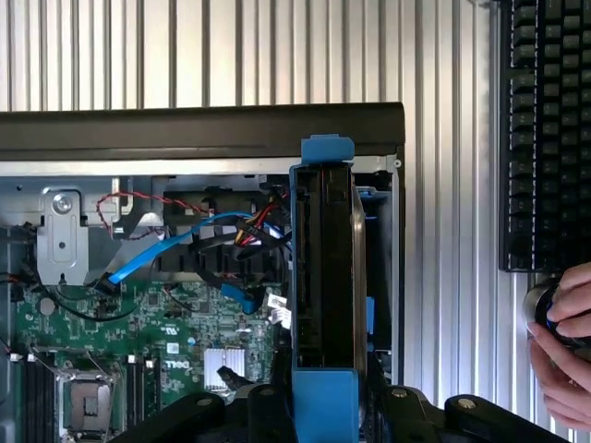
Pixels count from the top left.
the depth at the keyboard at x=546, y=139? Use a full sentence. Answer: From the viewpoint of this photo, the keyboard at x=546, y=139 is 14.3 in away.
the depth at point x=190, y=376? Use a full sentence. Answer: From the viewpoint of this photo, point x=190, y=376 is 15.9 in away.
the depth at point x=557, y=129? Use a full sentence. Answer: From the viewpoint of this photo, point x=557, y=129 is 14.1 in away.
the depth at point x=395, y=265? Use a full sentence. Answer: From the viewpoint of this photo, point x=395, y=265 is 9.4 in away.
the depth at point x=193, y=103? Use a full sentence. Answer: From the viewpoint of this photo, point x=193, y=103 is 16.7 in away.
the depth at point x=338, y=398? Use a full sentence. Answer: From the viewpoint of this photo, point x=338, y=398 is 4.4 in away.
